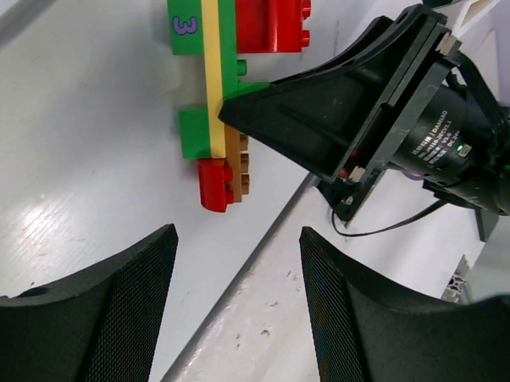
Operator: Does a push to the right in the image carry the green brick @ (184, 7) toward or away from the red lego @ (272, 13)?
Robot: Toward.
Operator: If a flashlight at the red lego @ (272, 13) were aimed straight at the green brick @ (184, 7), which way across the photo would its beam point, right or left?
Robot: Left.
